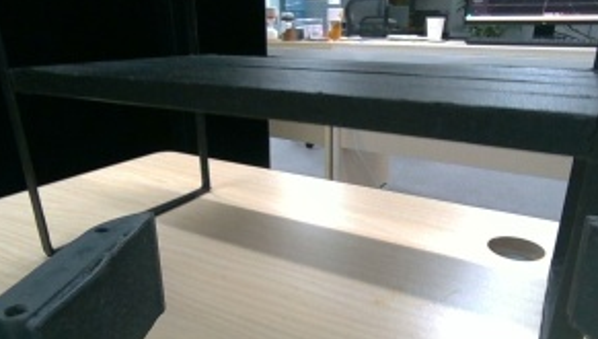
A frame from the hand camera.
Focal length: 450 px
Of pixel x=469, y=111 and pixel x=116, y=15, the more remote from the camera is pixel x=116, y=15.
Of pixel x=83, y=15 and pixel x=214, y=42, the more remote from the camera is pixel x=214, y=42.
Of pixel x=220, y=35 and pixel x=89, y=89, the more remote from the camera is pixel x=220, y=35.
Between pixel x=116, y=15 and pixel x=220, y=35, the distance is 31 cm.
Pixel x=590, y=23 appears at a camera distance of 150 cm.
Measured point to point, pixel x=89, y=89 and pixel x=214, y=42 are 130 cm apart.
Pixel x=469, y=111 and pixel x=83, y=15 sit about 137 cm from each other.
